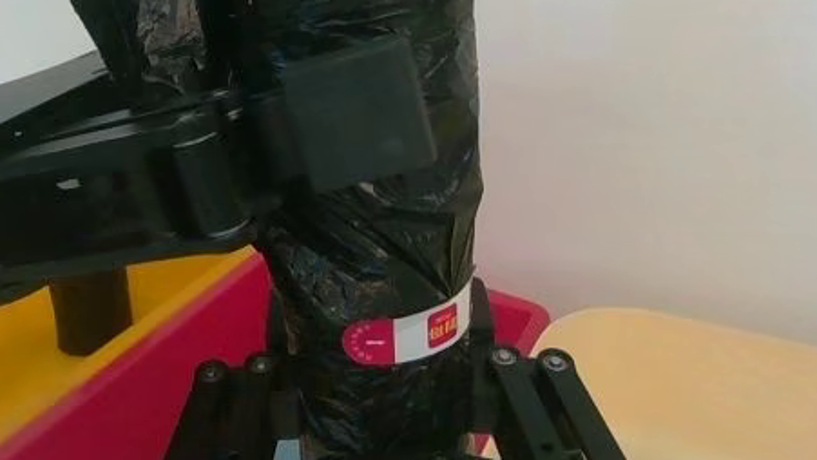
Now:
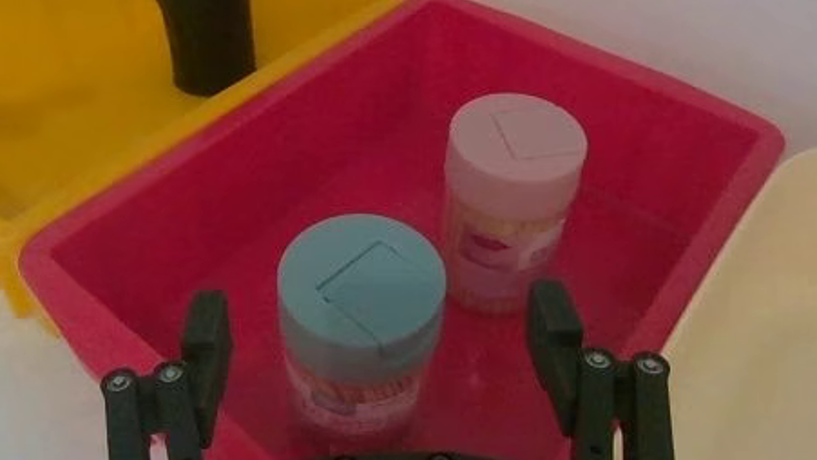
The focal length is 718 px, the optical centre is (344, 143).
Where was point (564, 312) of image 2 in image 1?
hidden
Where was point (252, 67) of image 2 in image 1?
[130, 322]
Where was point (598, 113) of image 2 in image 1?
hidden
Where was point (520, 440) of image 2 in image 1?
out of view
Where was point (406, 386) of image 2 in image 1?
out of view
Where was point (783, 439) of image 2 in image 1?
out of view
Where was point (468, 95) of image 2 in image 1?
hidden
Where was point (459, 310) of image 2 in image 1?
out of view
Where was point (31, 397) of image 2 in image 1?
out of view
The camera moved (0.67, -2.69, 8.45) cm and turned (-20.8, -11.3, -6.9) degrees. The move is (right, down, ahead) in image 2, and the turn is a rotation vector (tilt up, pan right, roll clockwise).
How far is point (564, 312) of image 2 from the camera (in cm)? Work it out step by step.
Match in image 1: hidden, so can't triangulate
Estimated depth ~ 15.8 cm
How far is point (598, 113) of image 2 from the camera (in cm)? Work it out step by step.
Match in image 1: hidden, so can't triangulate
Estimated depth ~ 33.0 cm
